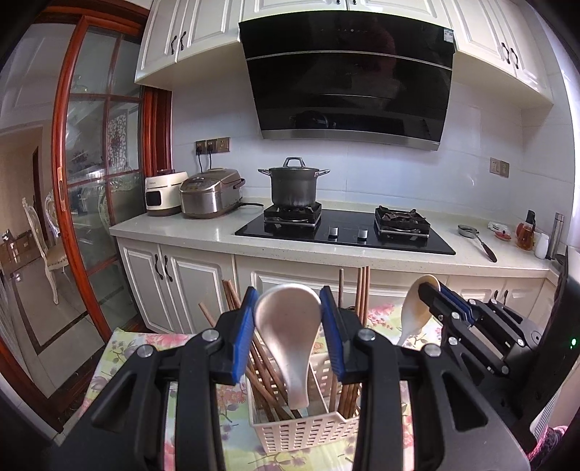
Need to know the nearer one: the spot at pixel [463, 325] or the spot at pixel [161, 174]. spot at pixel [463, 325]
Need depth of the spot at pixel [235, 358] from the camera. (Unit: mm) 70
Tell me the distance between the camera and the spot at pixel [305, 280]. (Unit: mm) 731
Estimate how far from the lens the spot at pixel [169, 179] is. (Unit: mm) 1025
